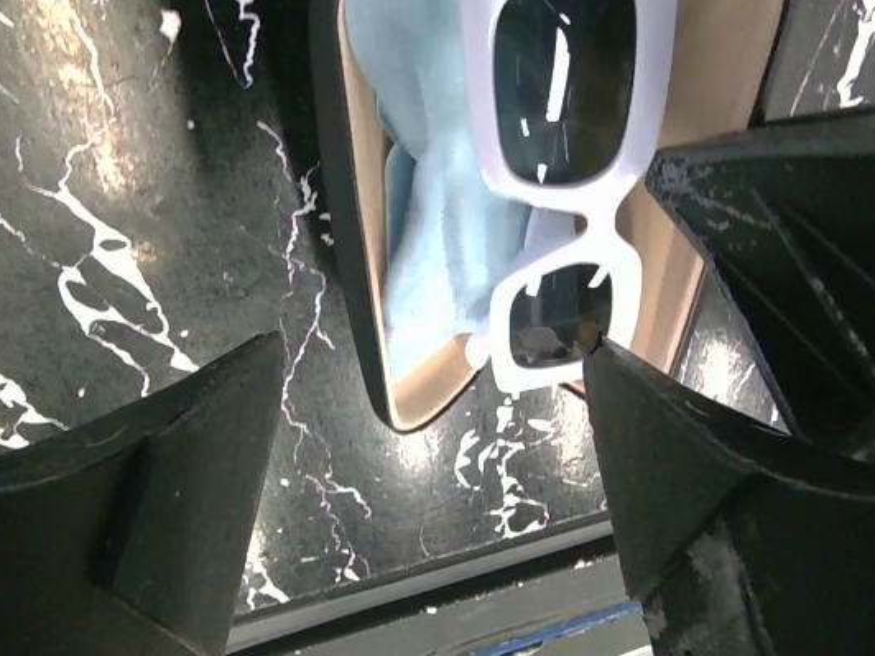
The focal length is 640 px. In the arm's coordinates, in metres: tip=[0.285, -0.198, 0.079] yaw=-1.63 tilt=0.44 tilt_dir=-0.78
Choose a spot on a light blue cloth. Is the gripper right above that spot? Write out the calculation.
Light blue cloth: at (454, 235)
Where the gripper would land: (398, 280)
Offset right in the picture ~ 0.015 m
Offset up in the picture ~ 0.012 m
Picture right, in the arm's axes = (cos(yaw), sin(yaw)) = (cos(-1.63), sin(-1.63)) = (-0.059, -0.998)
Picture up, in the arm's axes = (-sin(yaw), cos(yaw)) = (0.998, -0.059)
Move = offset right * picture right + offset up * picture up = 0.015 * (-0.059, -0.998) + 0.012 * (0.998, -0.059) = (0.011, -0.016) m
New position = tip + move = (0.285, -0.198) + (0.011, -0.016) = (0.296, -0.214) m
Length of the move = sqrt(0.011**2 + (-0.016)**2) = 0.019 m
Lined up (within 0.02 m)? 0.019 < 0.02, so yes
